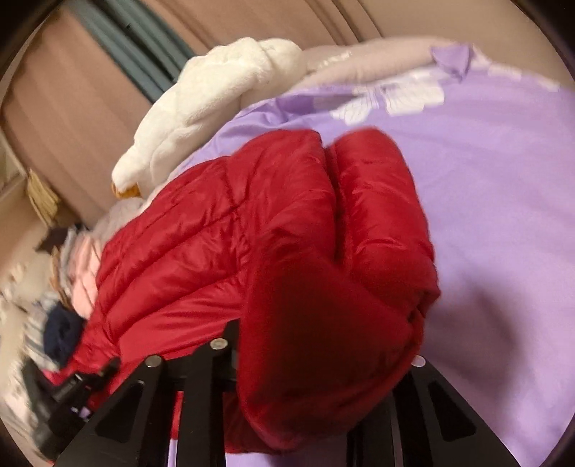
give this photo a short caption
gripper holding red fabric over a bed
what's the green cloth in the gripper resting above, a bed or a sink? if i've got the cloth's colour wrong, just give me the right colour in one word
red
What depth does the camera see the point near 215,107 at?
341 millimetres
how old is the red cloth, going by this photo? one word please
unknown
quick check: the spot at pixel 399,75 or the spot at pixel 211,124 closer to cam?
The spot at pixel 399,75
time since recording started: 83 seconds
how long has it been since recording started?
it's been 83 seconds since recording started.
